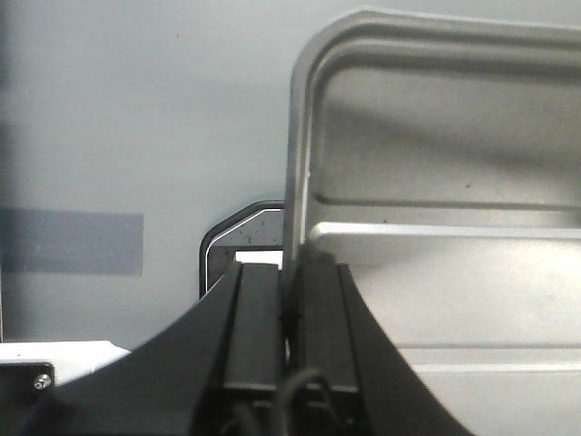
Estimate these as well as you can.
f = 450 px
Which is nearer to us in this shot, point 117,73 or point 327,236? Point 327,236.
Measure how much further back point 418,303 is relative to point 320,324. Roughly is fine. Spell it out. Seven centimetres.
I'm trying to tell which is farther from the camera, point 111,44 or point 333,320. Point 111,44.
